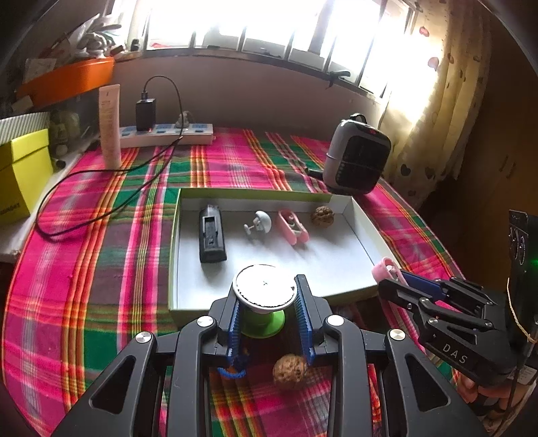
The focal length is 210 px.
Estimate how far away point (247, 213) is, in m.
0.263
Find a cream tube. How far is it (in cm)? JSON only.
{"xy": [111, 142], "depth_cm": 24.0}
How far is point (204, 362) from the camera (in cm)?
6.2
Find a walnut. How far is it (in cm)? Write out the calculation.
Position in the image: (322, 217)
Edge pixels: (310, 216), (333, 216)
Size in the image = 333 - 310 = 23 px
Actual size ≈ 3.1 cm
Distance = focal length · actual size / size in the image = 210 · 3.1 / 23 = 28.3 cm
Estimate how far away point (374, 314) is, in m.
0.197
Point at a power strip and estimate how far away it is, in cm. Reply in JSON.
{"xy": [198, 132], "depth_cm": 37.7}
